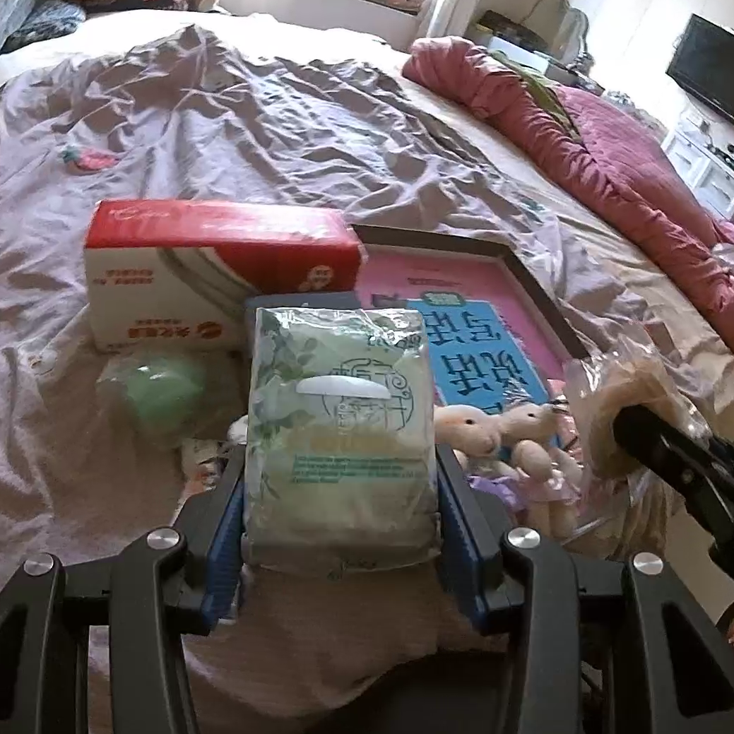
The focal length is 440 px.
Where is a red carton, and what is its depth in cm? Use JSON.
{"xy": [171, 268], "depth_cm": 23.4}
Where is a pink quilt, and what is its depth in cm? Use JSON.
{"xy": [618, 173], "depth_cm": 78.3}
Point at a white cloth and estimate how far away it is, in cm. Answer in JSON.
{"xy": [453, 1], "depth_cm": 227.2}
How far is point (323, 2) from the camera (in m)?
2.250
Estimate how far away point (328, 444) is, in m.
0.098
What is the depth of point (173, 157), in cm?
44.4
